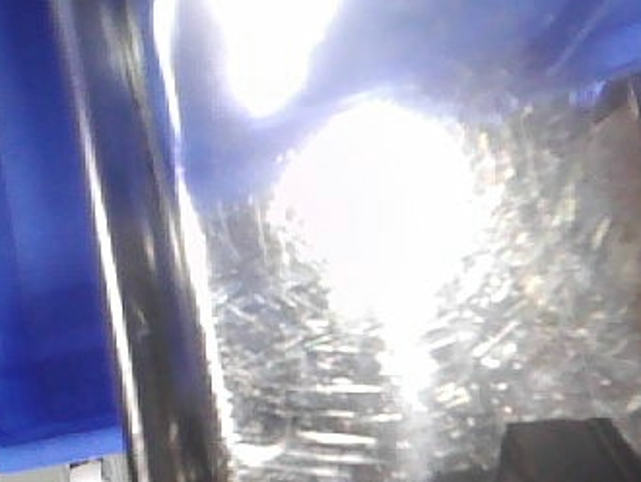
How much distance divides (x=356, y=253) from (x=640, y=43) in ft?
0.278

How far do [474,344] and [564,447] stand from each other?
11.1cm

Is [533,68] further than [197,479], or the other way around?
[533,68]

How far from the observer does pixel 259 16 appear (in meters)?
0.179

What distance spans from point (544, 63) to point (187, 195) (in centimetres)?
8.9

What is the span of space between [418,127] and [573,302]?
53mm

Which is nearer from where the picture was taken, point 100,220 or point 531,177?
point 100,220

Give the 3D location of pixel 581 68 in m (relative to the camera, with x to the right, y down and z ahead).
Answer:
(0.060, -0.040, 0.230)

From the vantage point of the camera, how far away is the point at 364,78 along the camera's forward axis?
8.44 inches

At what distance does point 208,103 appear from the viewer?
190mm

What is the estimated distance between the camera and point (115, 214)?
157 millimetres

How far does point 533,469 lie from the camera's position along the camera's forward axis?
10.4 centimetres

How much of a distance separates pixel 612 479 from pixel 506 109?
138mm

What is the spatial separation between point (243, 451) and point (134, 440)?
5.0 centimetres

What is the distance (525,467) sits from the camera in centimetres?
10.5

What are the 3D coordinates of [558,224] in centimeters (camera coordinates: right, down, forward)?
(5.4, -0.4, 22.6)

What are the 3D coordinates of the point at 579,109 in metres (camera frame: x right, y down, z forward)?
(0.060, -0.031, 0.231)

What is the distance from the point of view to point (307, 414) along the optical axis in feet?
0.675

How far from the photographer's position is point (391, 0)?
188 millimetres

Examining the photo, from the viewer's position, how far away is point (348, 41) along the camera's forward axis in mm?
196
